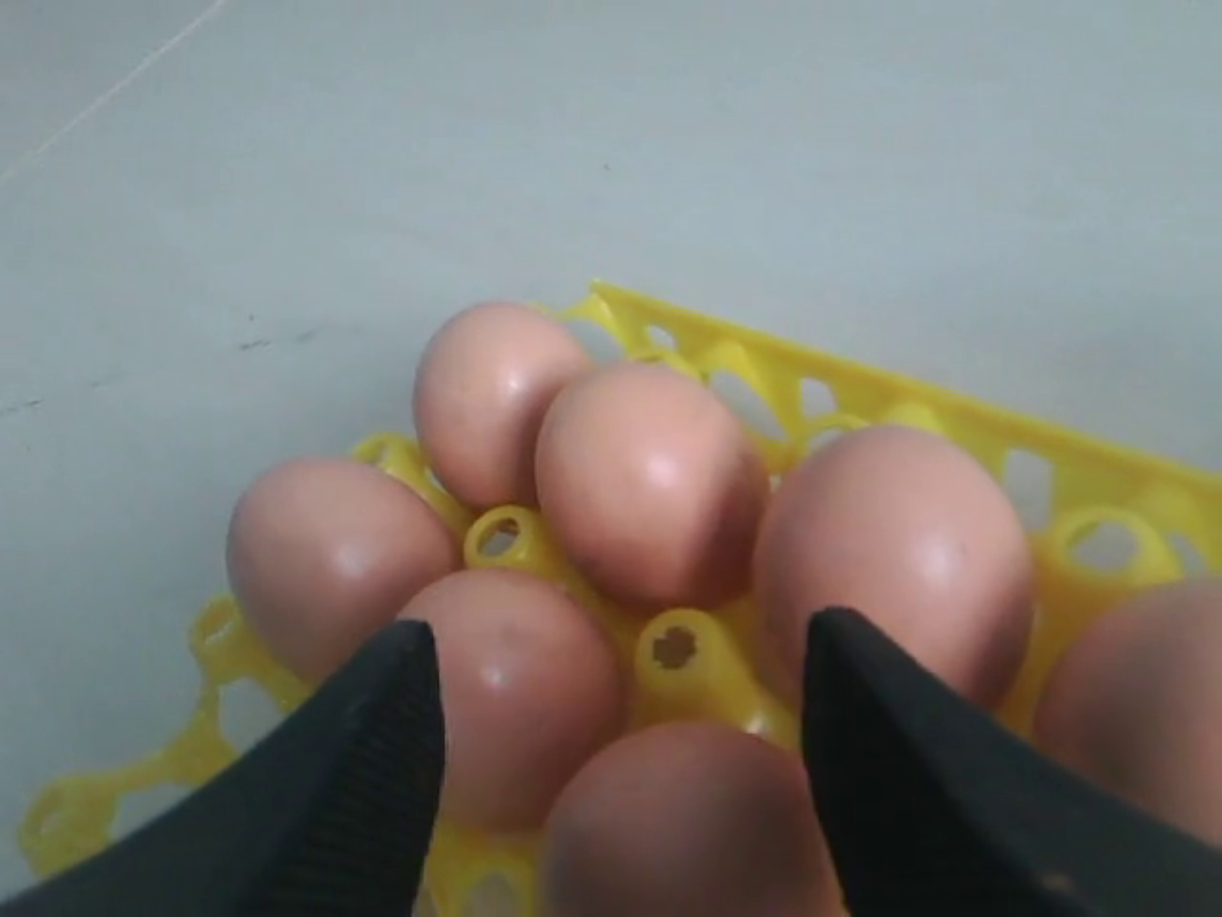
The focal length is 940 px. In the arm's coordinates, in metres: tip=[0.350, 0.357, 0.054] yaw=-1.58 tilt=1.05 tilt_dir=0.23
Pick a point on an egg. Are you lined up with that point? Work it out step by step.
Egg: at (678, 824)
Where the gripper would land, going straight down: (648, 715)
Offset right in the image: about 0.005 m
Offset up in the image: about -0.015 m
Image right, in the arm's axes = (cos(yaw), sin(yaw)) = (cos(-1.58), sin(-1.58)) = (-0.009, -1.000)
Image up, in the arm's axes = (-sin(yaw), cos(yaw)) = (1.000, -0.009)
Move = offset right * image right + offset up * image up = 0.005 * (-0.009, -1.000) + (-0.015) * (1.000, -0.009) = (-0.015, -0.005) m
Target = tip + move = (0.350, 0.357) + (-0.015, -0.005) = (0.335, 0.352) m
Length of the move = sqrt((-0.015)^2 + (-0.005)^2) = 0.016 m
Lined up (within 0.02 m)? 0.016 < 0.02, so yes
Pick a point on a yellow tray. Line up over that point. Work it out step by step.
Yellow tray: at (860, 392)
Where the gripper would land, going straight down: (648, 715)
Offset right in the image: about 0.034 m
Offset up in the image: about 0.077 m
Image right, in the arm's axes = (cos(yaw), sin(yaw)) = (cos(-1.58), sin(-1.58)) = (-0.009, -1.000)
Image up, in the arm's axes = (-sin(yaw), cos(yaw)) = (1.000, -0.009)
Move = offset right * image right + offset up * image up = 0.034 * (-0.009, -1.000) + 0.077 * (1.000, -0.009) = (0.077, -0.035) m
Target = tip + move = (0.350, 0.357) + (0.077, -0.035) = (0.427, 0.322) m
Length of the move = sqrt(0.077^2 + (-0.035)^2) = 0.085 m
Lined up before moving (within 0.02 m)? 0.085 >= 0.02, so no
